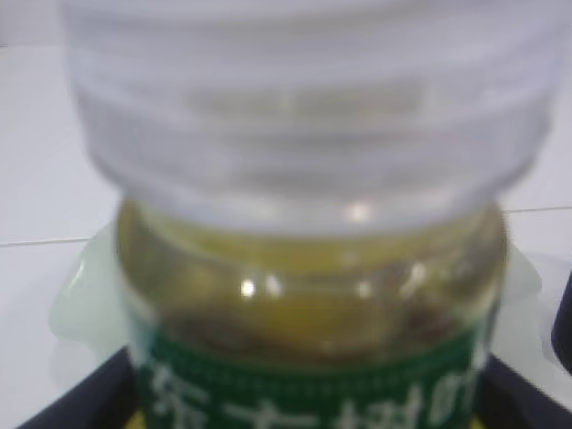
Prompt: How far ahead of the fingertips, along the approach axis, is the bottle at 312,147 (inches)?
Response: 12.8 inches.

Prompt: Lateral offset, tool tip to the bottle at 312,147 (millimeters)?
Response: Right: 14 millimeters.

